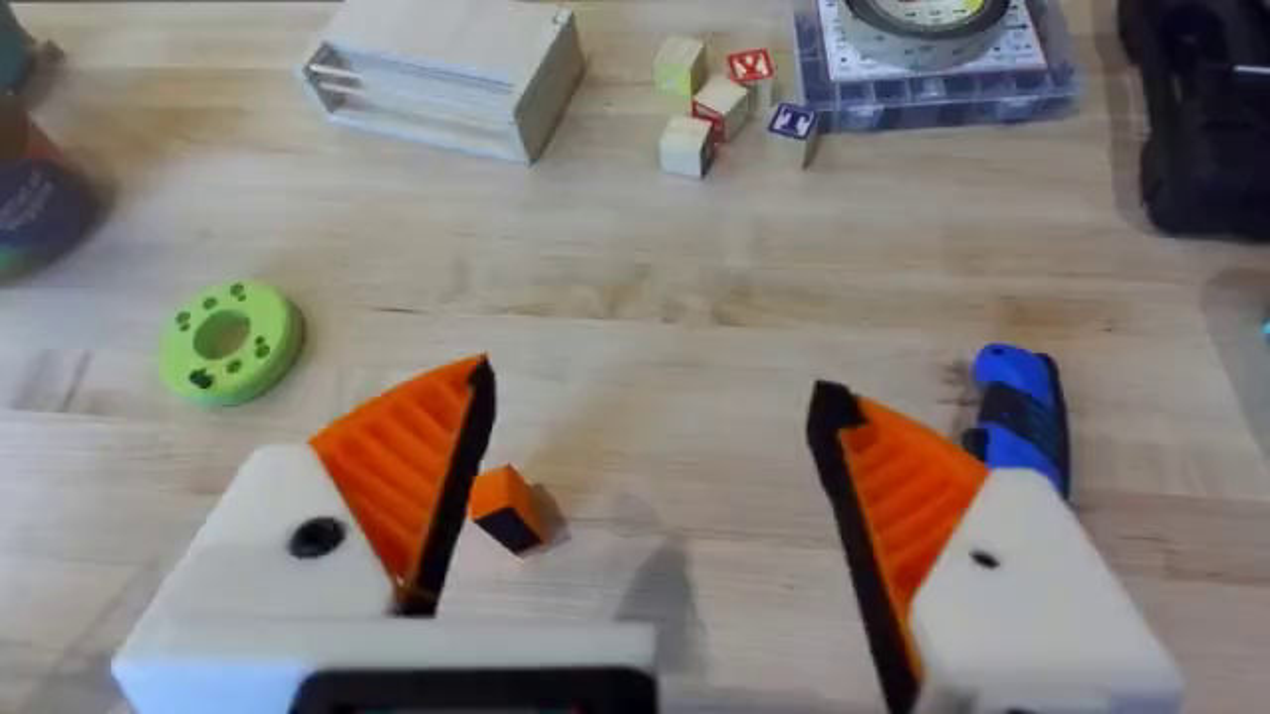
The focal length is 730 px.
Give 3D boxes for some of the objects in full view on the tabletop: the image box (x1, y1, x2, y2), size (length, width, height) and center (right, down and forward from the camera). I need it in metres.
1. orange and black cube: [468, 464, 548, 555]; [0.031, 0.022, 0.089]; [-0.064, 0.082, 0.381] m
2. green ring: [161, 282, 304, 407]; [0.088, 0.084, 0.020]; [-0.265, -0.006, 0.485] m
3. wooden letter block: [768, 103, 820, 169]; [0.034, 0.032, 0.031]; [0.112, -0.153, 0.510] m
4. wooden letter block: [659, 117, 716, 178]; [0.035, 0.026, 0.033]; [0.037, -0.145, 0.514] m
5. wooden letter block: [693, 77, 750, 141]; [0.035, 0.031, 0.032]; [0.063, -0.176, 0.527] m
6. wooden letter block: [726, 48, 776, 111]; [0.032, 0.031, 0.031]; [0.085, -0.204, 0.539] m
7. wooden letter block: [653, 36, 706, 99]; [0.033, 0.032, 0.031]; [0.036, -0.220, 0.552] m

